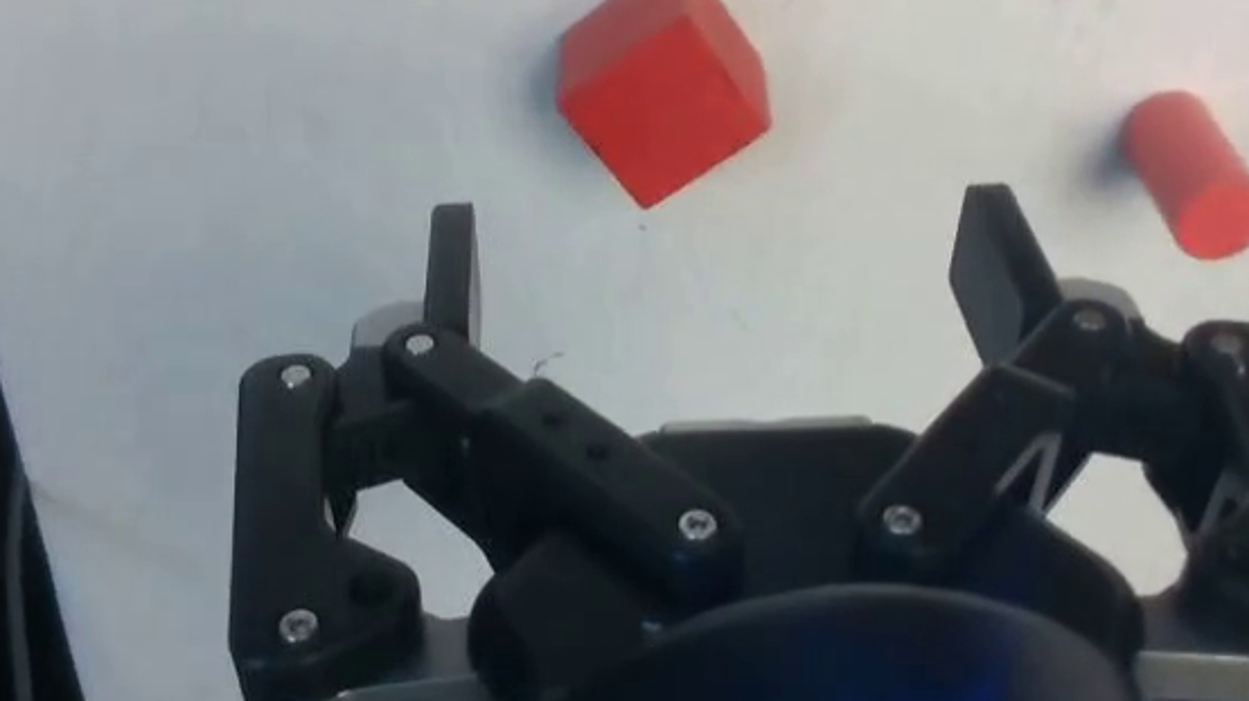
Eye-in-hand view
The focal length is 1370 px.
What's the actual width across the cube seen at (661, 73)? [m] Answer in a sentence.
Answer: The physical width of the cube seen at (661, 73) comes out to 0.063 m.
What's the depth of the cylinder seen at (1193, 172) in this frame? [m] Answer in a sentence.
Answer: Seen from the camera, the cylinder seen at (1193, 172) lies at a depth of 0.429 m.
